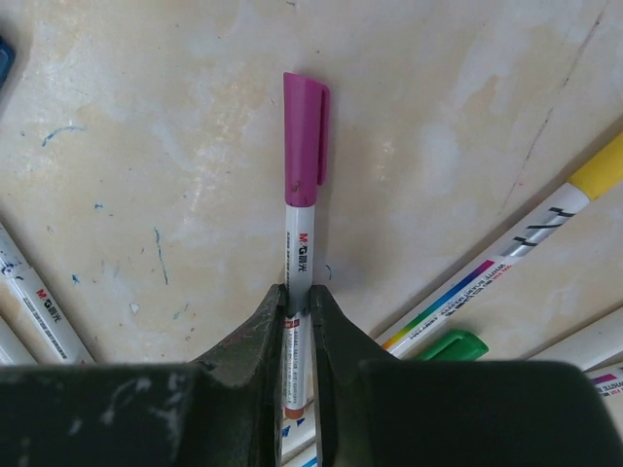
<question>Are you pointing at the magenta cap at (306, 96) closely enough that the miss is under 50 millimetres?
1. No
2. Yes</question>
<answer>1</answer>
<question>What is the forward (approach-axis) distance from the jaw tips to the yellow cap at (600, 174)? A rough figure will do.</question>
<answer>14 millimetres</answer>
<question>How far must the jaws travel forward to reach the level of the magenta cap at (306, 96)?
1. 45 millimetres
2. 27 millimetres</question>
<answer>2</answer>
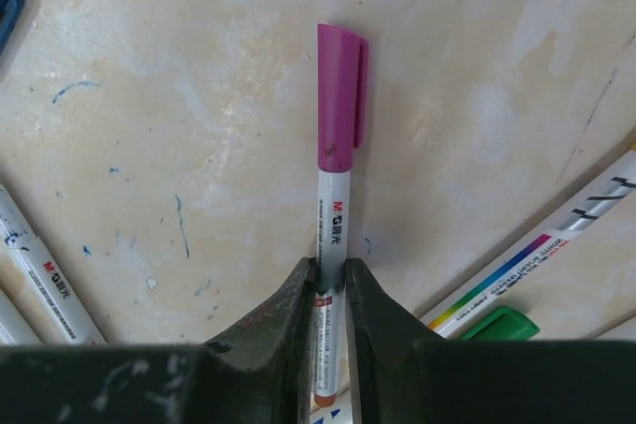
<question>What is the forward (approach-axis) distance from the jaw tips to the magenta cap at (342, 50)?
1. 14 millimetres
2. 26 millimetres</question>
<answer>2</answer>
